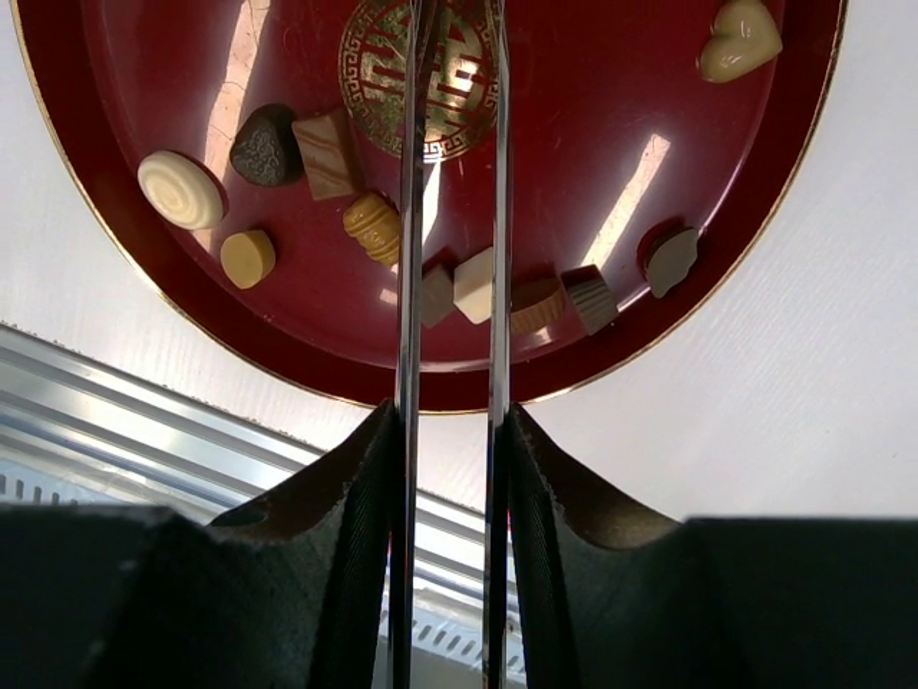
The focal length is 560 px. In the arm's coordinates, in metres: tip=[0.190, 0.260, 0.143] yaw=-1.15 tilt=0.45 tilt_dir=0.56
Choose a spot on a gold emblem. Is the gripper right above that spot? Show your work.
Gold emblem: pixel (375, 43)
Spot straight below the gripper: (470, 293)
Offset right in the picture ≈ -0.041 m
Offset up in the picture ≈ 0.095 m
Picture right, in the arm's axes = (cos(yaw), sin(yaw)) = (cos(-1.15), sin(-1.15)) = (0.408, -0.913)
Picture up, in the arm's axes = (-sin(yaw), cos(yaw)) = (0.913, 0.408)
Move = offset right × picture right + offset up × picture up = -0.041 × (0.408, -0.913) + 0.095 × (0.913, 0.408) = (0.070, 0.076) m
Goal = tip + move = (0.190, 0.260) + (0.070, 0.076) = (0.260, 0.336) m
Distance to move = √(0.070² + 0.076²) = 0.103 m
Lined up (within 0.02 m)? 0.103 ≥ 0.02, so no
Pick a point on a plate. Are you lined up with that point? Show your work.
Plate: pixel (633, 150)
Spot straight below the gripper: (470, 293)
Offset right in the picture ≈ 0.067 m
Offset up in the picture ≈ 0.056 m
Picture right, in the arm's axes = (cos(yaw), sin(yaw)) = (cos(-1.15), sin(-1.15)) = (0.408, -0.913)
Picture up, in the arm's axes = (-sin(yaw), cos(yaw)) = (0.913, 0.408)
Move = offset right × picture right + offset up × picture up = 0.067 × (0.408, -0.913) + 0.056 × (0.913, 0.408) = (0.078, -0.038) m
Goal = tip + move = (0.190, 0.260) + (0.078, -0.038) = (0.268, 0.222) m
Distance to move = √(0.078² + (-0.038)²) = 0.087 m
Lined up (within 0.02 m)? 0.087 ≥ 0.02, so no
